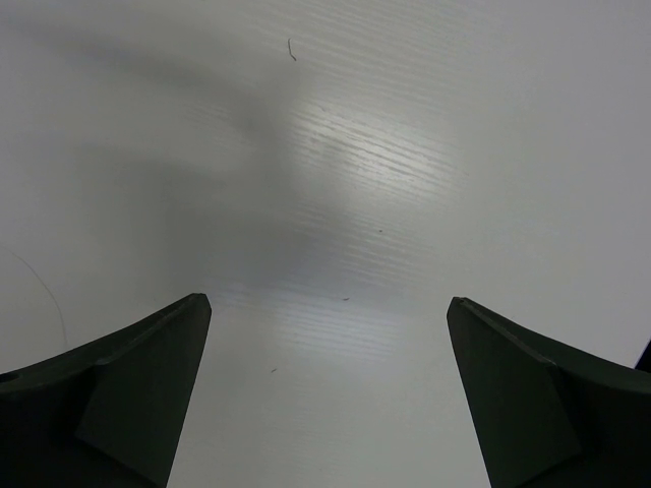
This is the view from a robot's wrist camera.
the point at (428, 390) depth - 28.2 cm
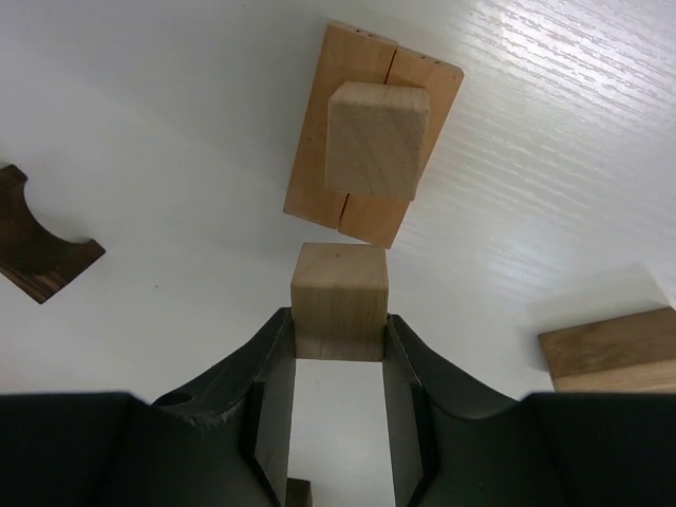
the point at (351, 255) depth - 14.2 cm
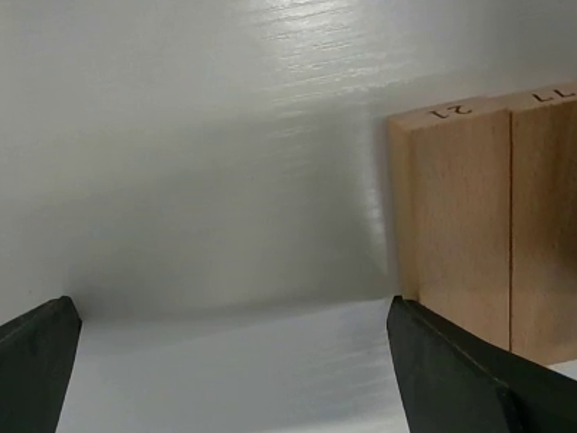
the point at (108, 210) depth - 13.8 cm
